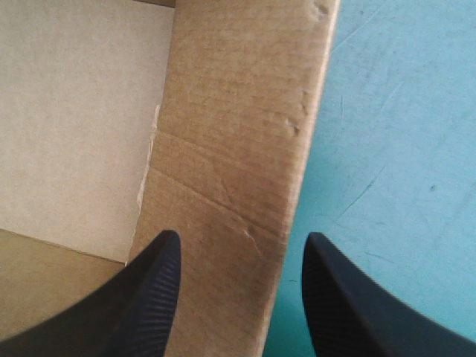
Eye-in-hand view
(1) How far to the side of the end effector does the box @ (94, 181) lie, in mm?
Solution: left: 99mm
(2) would 200mm of forward travel leave the gripper short of the box
(yes/no)
Solution: no
